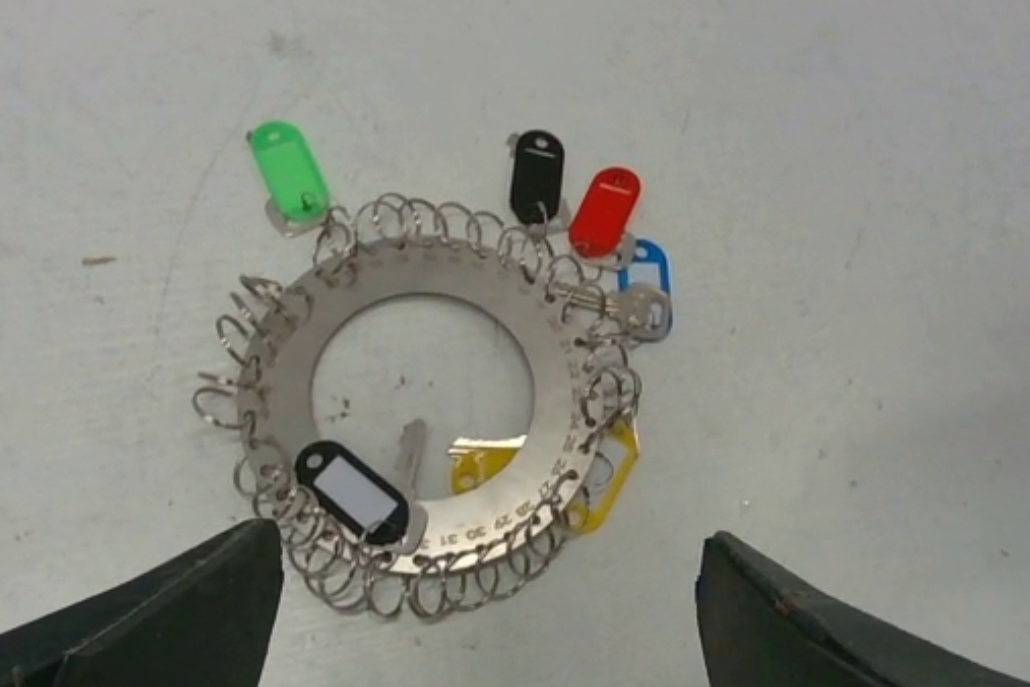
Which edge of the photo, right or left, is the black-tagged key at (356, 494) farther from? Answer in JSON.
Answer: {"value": "right"}
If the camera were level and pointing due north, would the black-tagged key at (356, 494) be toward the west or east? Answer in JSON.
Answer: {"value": "west"}
